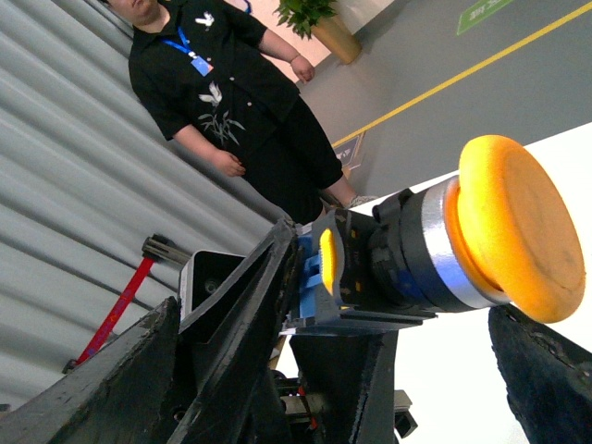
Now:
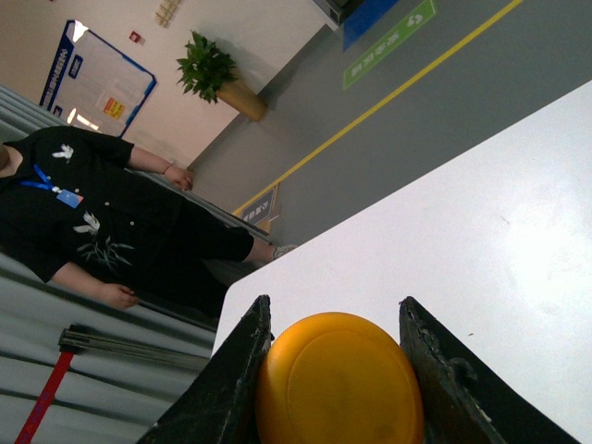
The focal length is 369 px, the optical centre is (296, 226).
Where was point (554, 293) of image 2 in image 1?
out of view
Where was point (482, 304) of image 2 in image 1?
out of view
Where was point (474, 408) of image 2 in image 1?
on the gripper
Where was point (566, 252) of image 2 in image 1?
out of view
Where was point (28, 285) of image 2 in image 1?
[121, 190]
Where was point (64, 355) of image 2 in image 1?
[145, 261]
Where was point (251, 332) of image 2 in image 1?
on the gripper
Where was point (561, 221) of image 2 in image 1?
out of view
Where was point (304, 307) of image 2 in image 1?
hidden
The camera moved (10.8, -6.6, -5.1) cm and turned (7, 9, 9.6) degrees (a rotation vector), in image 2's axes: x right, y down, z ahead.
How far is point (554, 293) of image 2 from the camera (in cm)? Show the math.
Match in image 1: out of view, so can't triangulate
Depth ≈ 33.0 cm
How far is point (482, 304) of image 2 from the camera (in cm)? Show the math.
Match in image 1: out of view, so can't triangulate
Depth ≈ 37.7 cm
